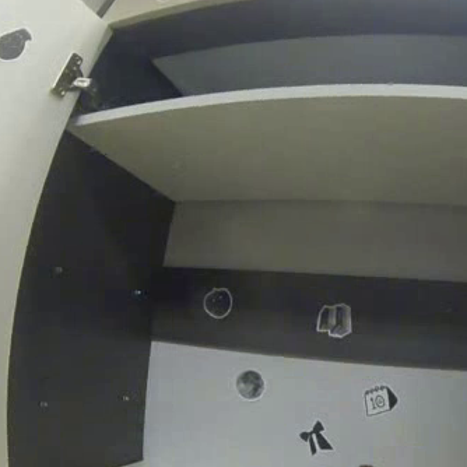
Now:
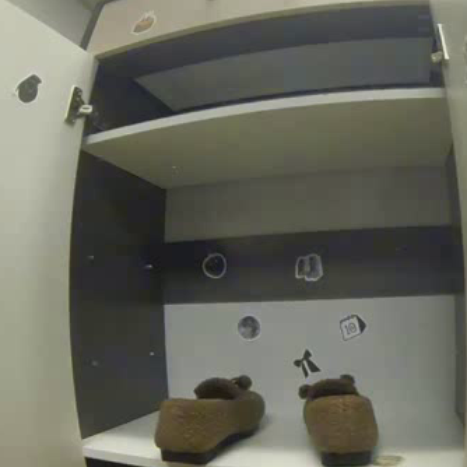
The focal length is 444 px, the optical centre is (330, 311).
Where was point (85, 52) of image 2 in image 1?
[99, 19]
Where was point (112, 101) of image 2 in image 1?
[119, 82]
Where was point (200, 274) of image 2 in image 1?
[199, 311]
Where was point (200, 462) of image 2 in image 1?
out of view
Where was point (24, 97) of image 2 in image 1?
[4, 52]
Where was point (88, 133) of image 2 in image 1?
[80, 112]
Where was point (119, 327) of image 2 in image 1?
[84, 361]
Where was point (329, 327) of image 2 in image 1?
[350, 397]
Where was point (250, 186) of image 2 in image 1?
[277, 208]
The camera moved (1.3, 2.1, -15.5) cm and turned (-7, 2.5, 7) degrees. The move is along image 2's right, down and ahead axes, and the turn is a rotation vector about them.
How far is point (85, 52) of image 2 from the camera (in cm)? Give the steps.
Same point in image 1: (99, 19)
Lens distortion: too large to triangulate
Depth: about 45.7 cm
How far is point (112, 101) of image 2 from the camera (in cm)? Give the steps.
Same point in image 1: (119, 82)
Lens distortion: too large to triangulate
Depth: about 52.7 cm
